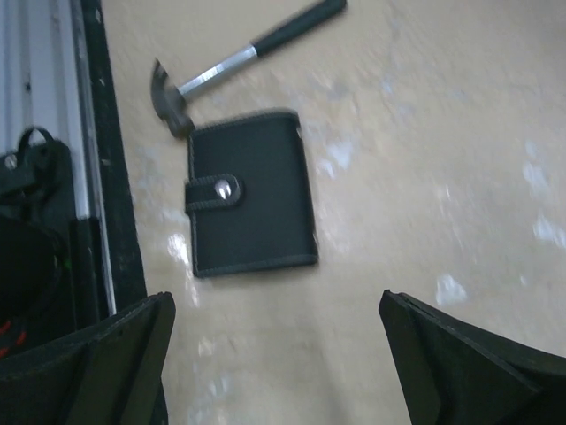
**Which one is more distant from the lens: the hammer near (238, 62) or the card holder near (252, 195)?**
the hammer

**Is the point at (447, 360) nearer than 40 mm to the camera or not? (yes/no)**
no

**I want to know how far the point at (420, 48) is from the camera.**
282 mm

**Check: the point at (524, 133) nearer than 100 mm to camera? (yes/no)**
no

